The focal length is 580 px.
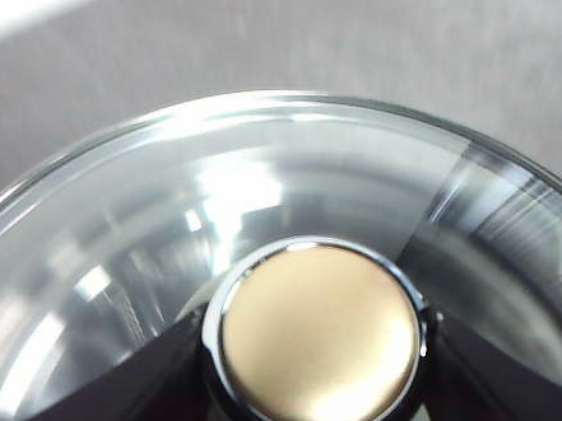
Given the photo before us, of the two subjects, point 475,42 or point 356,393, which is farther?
point 475,42

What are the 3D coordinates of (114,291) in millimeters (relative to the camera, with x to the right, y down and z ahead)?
(-53, 26, 190)

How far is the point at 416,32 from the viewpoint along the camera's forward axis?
556 mm

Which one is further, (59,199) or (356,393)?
(59,199)

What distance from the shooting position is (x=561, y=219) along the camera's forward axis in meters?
0.184

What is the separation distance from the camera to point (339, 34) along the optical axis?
554 millimetres

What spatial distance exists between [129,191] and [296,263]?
0.100 meters

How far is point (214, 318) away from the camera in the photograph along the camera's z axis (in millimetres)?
110

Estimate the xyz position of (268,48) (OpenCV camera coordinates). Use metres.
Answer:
(-0.012, -0.152, 0.543)

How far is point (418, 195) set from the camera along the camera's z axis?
199mm

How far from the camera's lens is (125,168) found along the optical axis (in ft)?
0.652

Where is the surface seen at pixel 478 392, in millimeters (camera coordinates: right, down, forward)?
(31, 28, 89)

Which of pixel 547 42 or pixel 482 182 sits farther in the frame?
pixel 547 42

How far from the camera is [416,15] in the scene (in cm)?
57.1

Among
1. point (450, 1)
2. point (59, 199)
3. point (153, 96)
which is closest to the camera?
point (59, 199)

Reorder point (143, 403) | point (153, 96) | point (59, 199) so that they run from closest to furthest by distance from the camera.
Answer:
point (143, 403) → point (59, 199) → point (153, 96)

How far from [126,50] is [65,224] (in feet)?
1.274

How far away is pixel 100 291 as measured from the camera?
189 millimetres

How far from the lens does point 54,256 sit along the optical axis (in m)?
0.188

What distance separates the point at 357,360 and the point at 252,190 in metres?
0.108

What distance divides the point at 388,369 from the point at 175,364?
0.037m

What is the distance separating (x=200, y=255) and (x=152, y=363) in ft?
0.313

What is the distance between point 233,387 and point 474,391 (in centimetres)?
4.0
